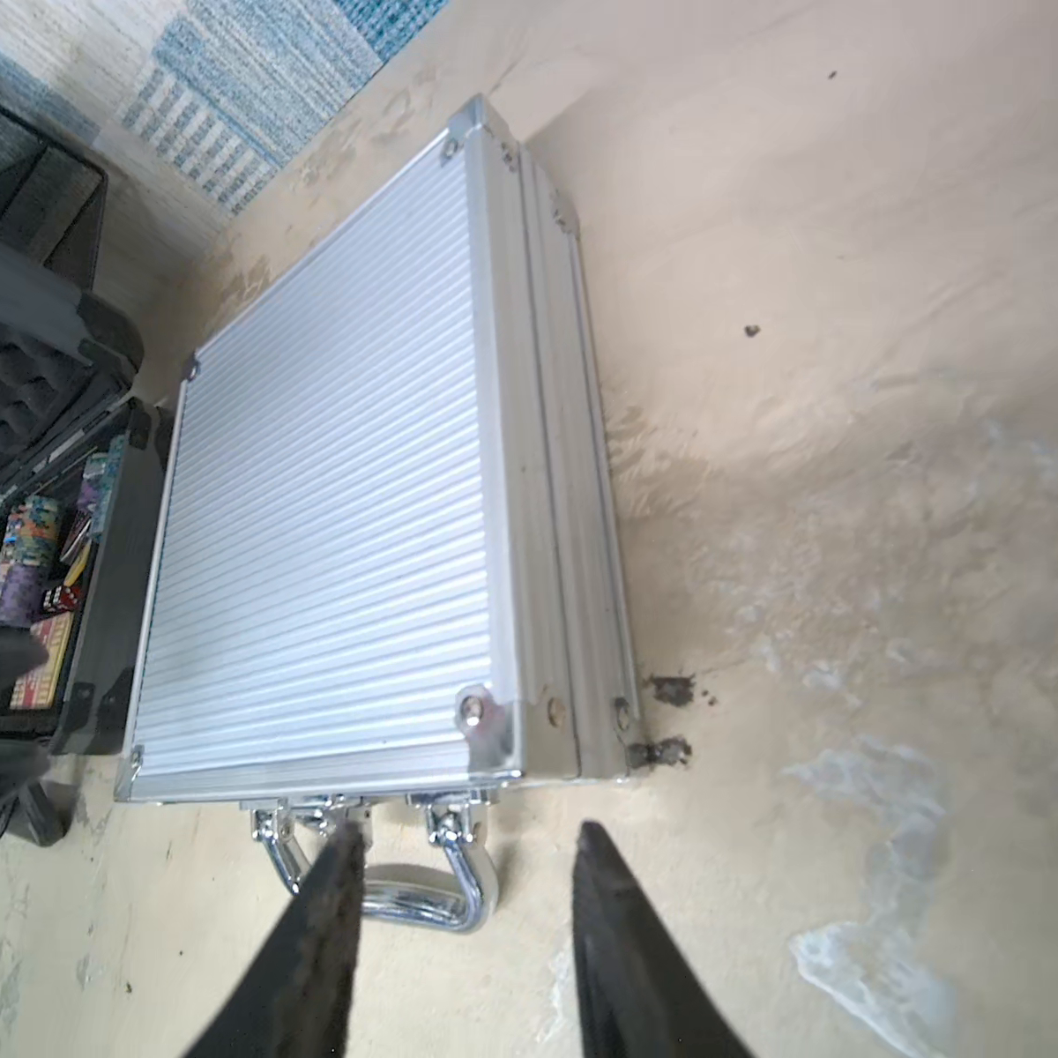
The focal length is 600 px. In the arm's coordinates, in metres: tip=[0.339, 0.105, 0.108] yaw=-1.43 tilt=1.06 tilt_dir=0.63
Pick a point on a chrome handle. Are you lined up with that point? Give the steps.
Chrome handle: at (450, 897)
Going straight down, the gripper lands at: (694, 843)
Gap right in the image ≈ -0.085 m
Gap up in the image ≈ -0.019 m
Image right, in the arm's axes = (cos(yaw), sin(yaw)) = (cos(-1.43), sin(-1.43)) = (0.140, -0.990)
Image up, in the arm's axes = (-sin(yaw), cos(yaw)) = (0.990, 0.140)
Move = gap right × image right + gap up × image up = -0.085 × (0.140, -0.990) + (-0.019) × (0.990, 0.140) = (-0.031, 0.081) m
Goal = tip + move = (0.339, 0.105) + (-0.031, 0.081) = (0.308, 0.186) m
Distance to move = √((-0.031)² + 0.081²) = 0.087 m
Lined up (within 0.02 m)? 0.087 ≥ 0.02, so no
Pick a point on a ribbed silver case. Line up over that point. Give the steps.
Ribbed silver case: at (385, 633)
Going straight down, the gripper lands at: (694, 843)
Gap right in the image ≈ -0.060 m
Gap up in the image ≈ 0.051 m
Image right, in the arm's axes = (cos(yaw), sin(yaw)) = (cos(-1.43), sin(-1.43)) = (0.140, -0.990)
Image up, in the arm's axes = (-sin(yaw), cos(yaw)) = (0.990, 0.140)
Move = gap right × image right + gap up × image up = -0.060 × (0.140, -0.990) + 0.051 × (0.990, 0.140) = (0.042, 0.067) m
Goal = tip + move = (0.339, 0.105) + (0.042, 0.067) = (0.381, 0.172) m
Distance to move = √(0.042² + 0.067²) = 0.079 m
Lined up to begin with (within 0.02 m)? 0.079 ≥ 0.02, so no
